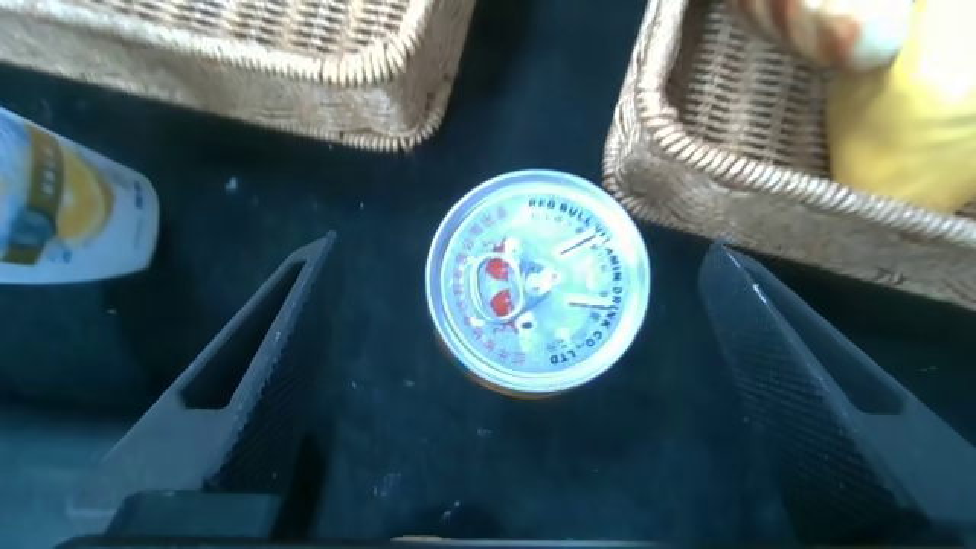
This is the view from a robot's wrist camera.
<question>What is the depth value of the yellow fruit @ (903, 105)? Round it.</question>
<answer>16 cm</answer>
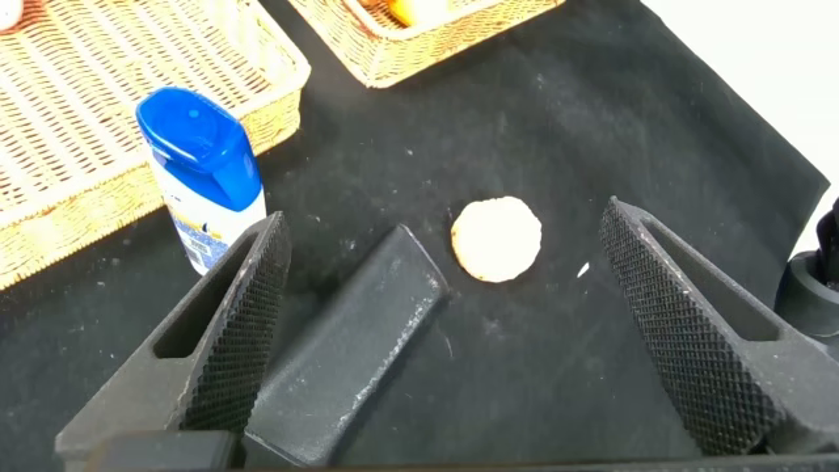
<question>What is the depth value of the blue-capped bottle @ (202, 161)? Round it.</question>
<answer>18 cm</answer>
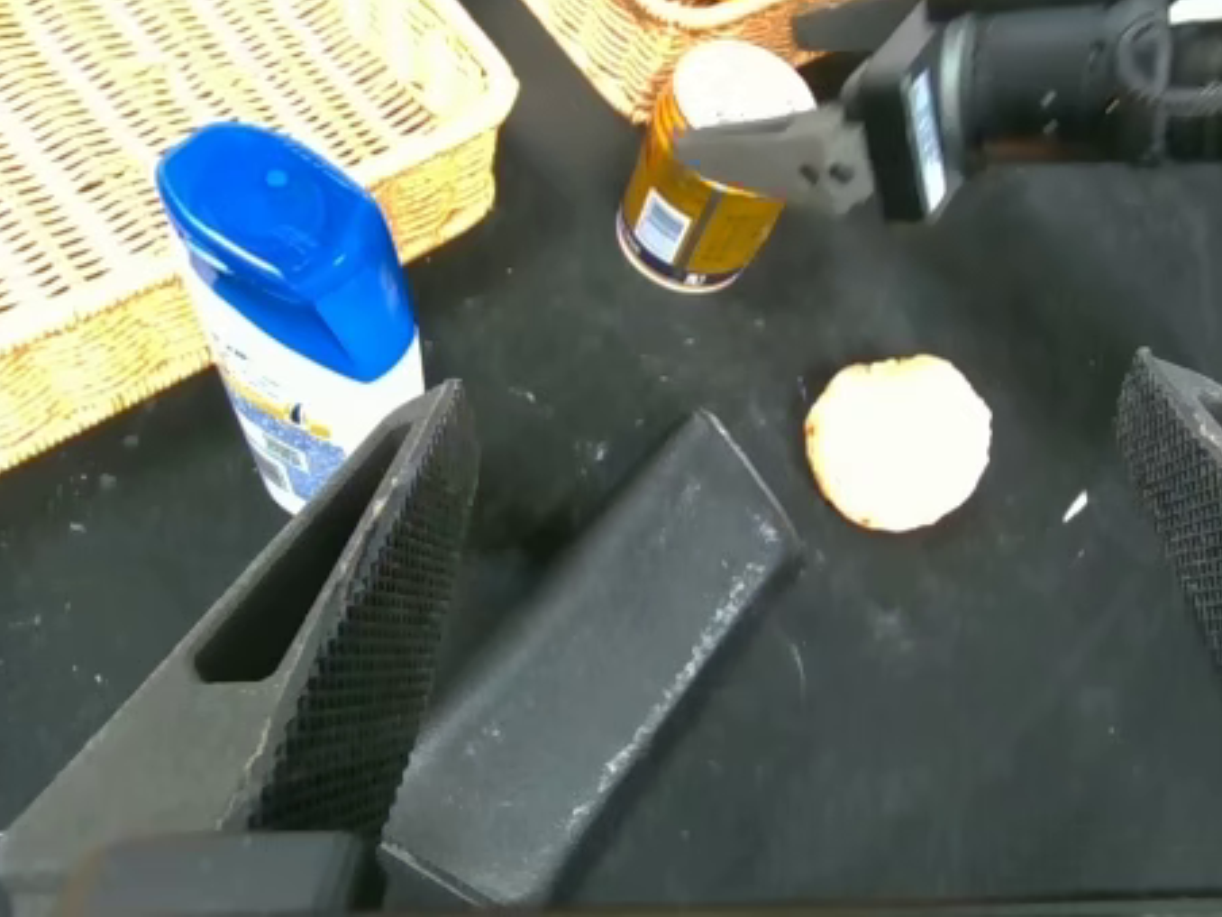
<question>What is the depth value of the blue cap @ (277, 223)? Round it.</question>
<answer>18 cm</answer>
